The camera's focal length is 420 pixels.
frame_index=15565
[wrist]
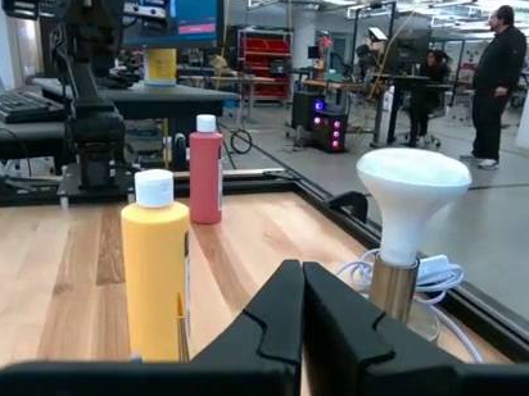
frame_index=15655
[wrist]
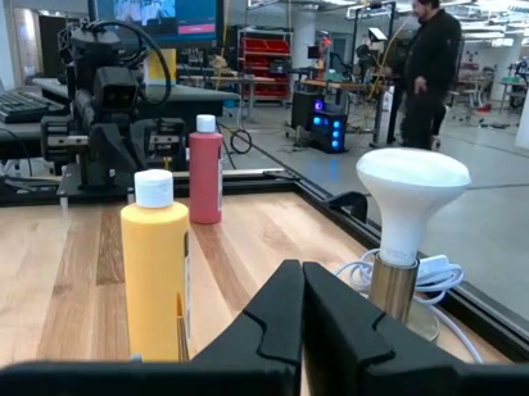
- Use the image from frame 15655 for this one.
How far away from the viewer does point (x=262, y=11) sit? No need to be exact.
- Around 556 centimeters.
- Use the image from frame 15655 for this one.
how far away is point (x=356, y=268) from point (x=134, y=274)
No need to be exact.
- Around 30 centimeters.
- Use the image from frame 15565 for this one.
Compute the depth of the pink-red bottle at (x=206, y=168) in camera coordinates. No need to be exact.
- Around 62 centimeters.
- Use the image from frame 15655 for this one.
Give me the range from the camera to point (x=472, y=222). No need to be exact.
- Around 326 centimeters.
